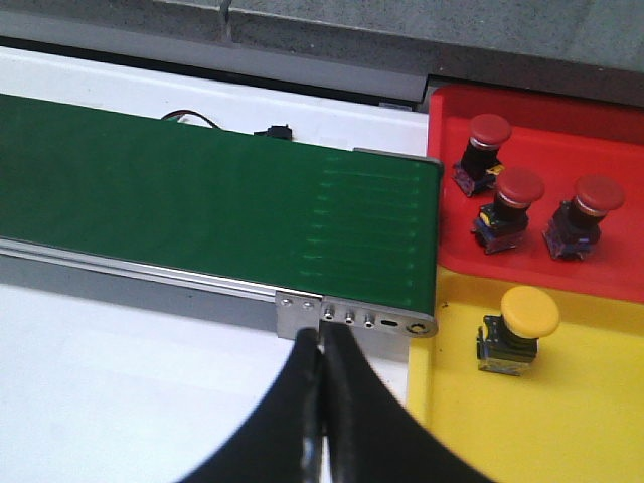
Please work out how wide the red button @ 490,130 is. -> About 35 millimetres.
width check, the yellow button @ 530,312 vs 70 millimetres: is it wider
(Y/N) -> N.
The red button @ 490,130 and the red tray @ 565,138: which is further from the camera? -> The red tray.
